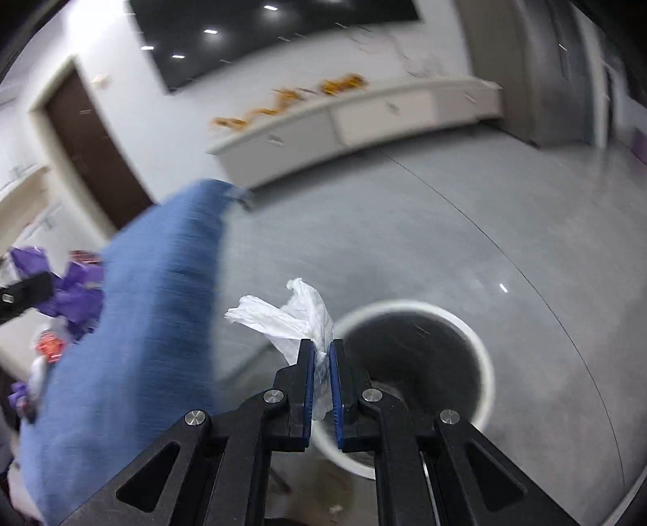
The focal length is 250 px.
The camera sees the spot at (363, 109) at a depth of 114 cm.
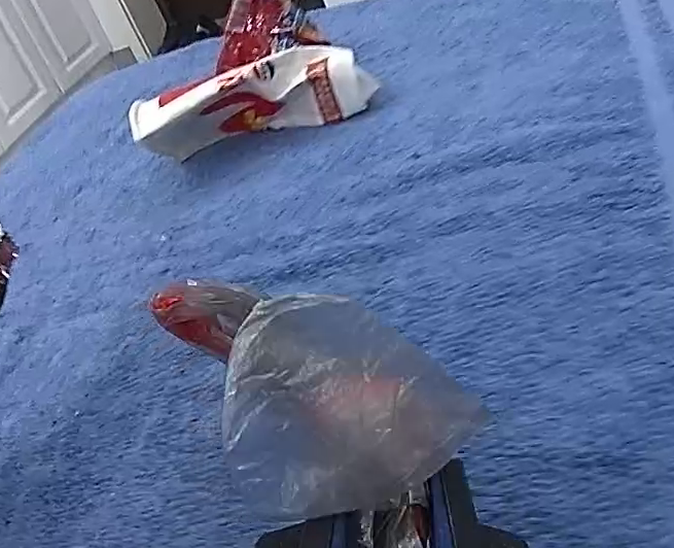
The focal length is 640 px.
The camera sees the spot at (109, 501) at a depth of 21 cm.
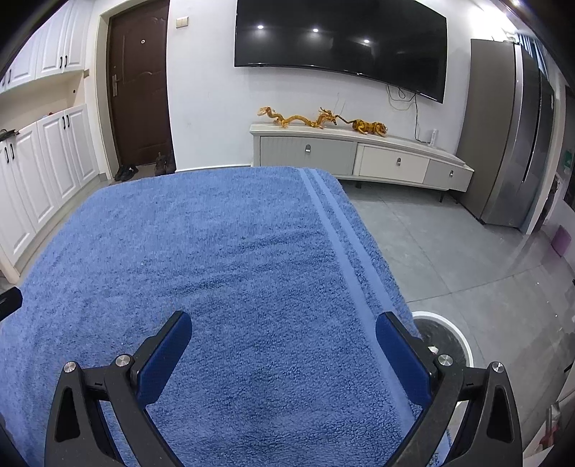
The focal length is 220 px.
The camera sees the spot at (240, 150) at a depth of 144 cm.
